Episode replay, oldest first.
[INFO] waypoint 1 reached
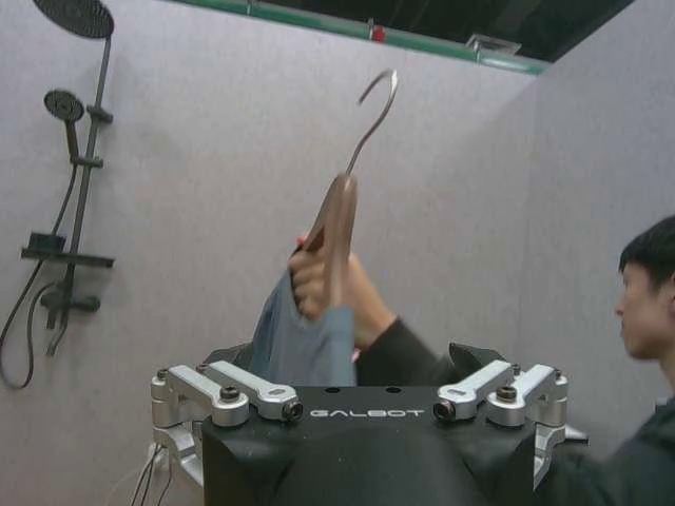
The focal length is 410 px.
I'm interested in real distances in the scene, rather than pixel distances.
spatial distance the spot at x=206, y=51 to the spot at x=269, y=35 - 0.27 m
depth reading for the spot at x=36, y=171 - 1.54 m
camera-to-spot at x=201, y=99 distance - 1.65 m
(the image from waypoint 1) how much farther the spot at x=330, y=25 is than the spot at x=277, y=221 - 1.66 m
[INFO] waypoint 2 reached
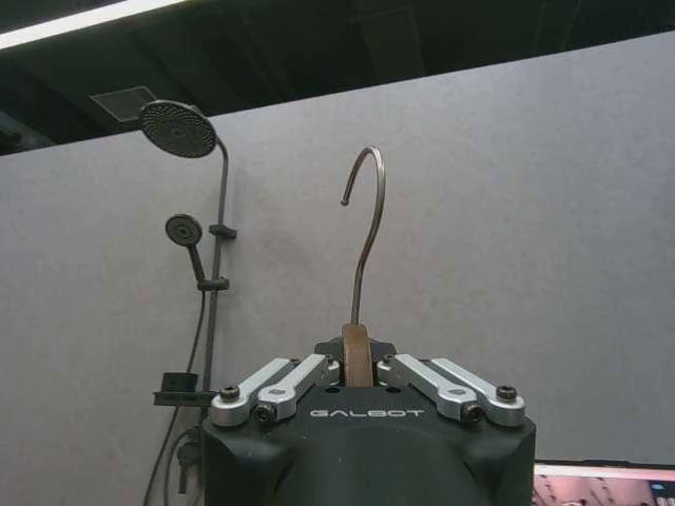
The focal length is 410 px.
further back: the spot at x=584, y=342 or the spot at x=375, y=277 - the spot at x=375, y=277
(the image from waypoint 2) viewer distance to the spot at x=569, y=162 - 1.22 m
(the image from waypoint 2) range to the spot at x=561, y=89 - 1.29 m
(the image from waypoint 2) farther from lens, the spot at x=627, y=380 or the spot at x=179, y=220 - the spot at x=179, y=220
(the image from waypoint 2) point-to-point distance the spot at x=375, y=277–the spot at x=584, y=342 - 0.59 m
